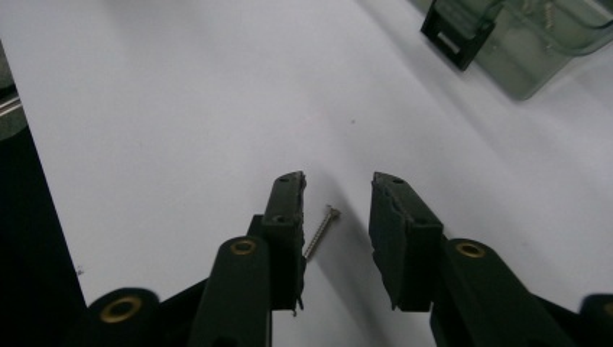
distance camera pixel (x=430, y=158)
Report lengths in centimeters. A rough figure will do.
Around 13 centimeters.
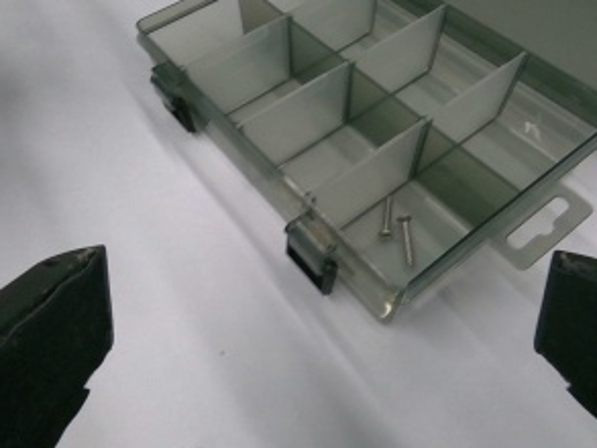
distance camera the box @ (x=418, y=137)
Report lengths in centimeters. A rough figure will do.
Around 19 centimeters.
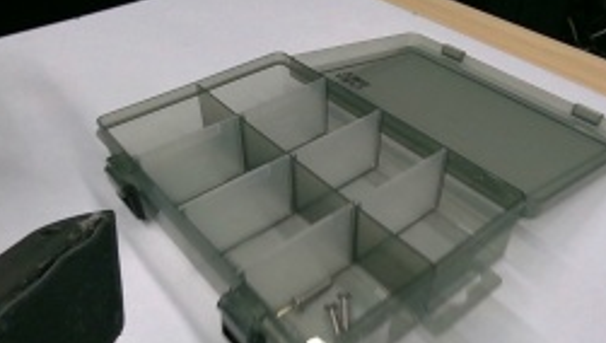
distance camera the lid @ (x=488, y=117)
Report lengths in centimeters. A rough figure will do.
Around 35 centimeters.
